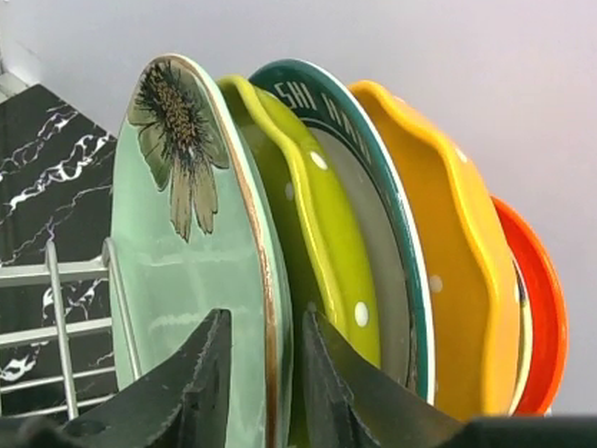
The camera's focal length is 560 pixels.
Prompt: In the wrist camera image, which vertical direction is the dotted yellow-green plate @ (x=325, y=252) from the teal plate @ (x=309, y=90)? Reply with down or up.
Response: down

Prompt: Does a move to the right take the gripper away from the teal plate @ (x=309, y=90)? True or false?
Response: false

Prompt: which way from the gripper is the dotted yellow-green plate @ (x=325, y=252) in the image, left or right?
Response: right

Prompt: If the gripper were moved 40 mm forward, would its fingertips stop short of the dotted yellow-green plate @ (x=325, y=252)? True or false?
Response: false

